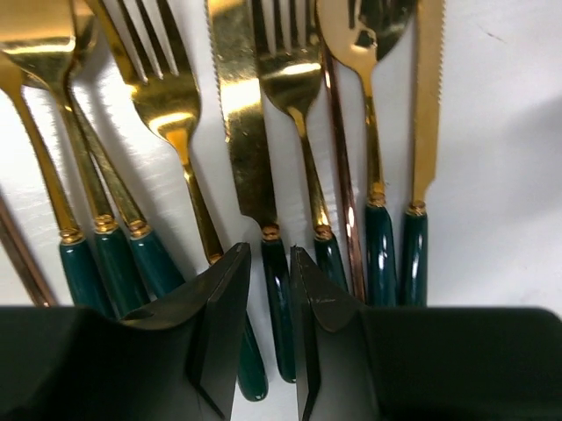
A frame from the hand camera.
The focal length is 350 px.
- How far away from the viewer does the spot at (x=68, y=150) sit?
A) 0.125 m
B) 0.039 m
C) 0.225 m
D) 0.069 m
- A
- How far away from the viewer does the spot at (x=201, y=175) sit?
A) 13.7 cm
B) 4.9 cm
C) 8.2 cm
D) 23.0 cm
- A
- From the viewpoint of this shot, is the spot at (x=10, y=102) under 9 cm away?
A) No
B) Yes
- A
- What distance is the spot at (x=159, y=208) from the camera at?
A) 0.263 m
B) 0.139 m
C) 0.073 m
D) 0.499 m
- B
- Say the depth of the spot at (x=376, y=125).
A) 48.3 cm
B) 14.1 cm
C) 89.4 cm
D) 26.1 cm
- B
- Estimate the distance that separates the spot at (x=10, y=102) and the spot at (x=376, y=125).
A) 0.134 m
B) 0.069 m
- A
